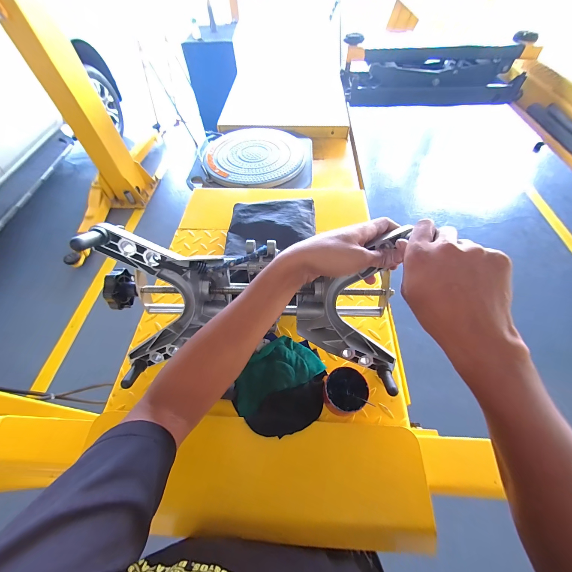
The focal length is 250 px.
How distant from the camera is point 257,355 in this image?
0.447 metres

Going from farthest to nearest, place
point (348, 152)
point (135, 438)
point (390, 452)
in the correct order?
point (348, 152) → point (390, 452) → point (135, 438)

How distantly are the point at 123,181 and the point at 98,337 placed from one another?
1482 millimetres

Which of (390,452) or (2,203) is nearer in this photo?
(390,452)

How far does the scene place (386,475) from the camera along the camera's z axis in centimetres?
36.2

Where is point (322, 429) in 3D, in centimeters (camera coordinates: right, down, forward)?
(5.7, 22.4, 39.6)

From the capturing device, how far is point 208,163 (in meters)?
0.821

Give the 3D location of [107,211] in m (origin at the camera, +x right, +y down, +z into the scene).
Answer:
(-1.646, -0.687, 2.356)

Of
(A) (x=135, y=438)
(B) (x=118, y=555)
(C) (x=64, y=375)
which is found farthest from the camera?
(C) (x=64, y=375)

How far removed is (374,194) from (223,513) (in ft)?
8.873

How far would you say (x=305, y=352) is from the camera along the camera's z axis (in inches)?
18.11

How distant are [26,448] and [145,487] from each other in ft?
1.573

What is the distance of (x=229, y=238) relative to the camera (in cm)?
58.9

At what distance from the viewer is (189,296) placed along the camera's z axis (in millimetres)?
415

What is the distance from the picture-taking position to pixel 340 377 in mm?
416

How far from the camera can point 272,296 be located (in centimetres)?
31.8

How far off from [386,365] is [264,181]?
0.618 m

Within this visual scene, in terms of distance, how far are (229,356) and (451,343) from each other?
9.77 inches

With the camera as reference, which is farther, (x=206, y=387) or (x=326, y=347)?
(x=326, y=347)

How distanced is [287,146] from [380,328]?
2.284 ft

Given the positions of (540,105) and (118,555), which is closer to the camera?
(118,555)

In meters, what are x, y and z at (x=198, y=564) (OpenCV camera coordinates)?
(-0.077, 0.245, 0.224)

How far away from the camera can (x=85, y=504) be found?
0.194 metres
